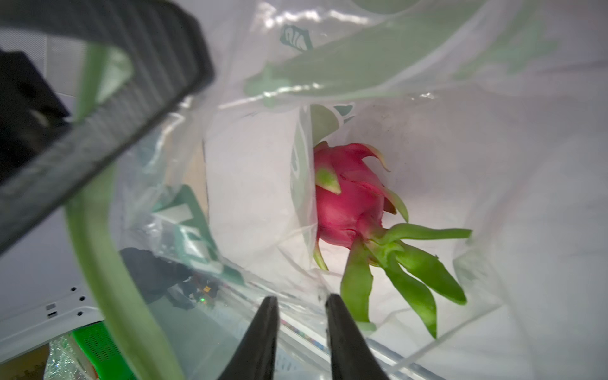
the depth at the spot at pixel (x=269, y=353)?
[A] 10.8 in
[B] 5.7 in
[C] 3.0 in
[C] 3.0 in
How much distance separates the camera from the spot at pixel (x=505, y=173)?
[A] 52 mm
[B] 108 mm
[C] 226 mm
[C] 226 mm
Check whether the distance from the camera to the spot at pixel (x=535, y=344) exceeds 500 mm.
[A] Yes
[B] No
[B] No
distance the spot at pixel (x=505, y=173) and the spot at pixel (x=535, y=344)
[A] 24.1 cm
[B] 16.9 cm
[B] 16.9 cm
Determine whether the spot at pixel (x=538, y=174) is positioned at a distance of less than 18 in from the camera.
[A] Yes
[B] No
[A] Yes
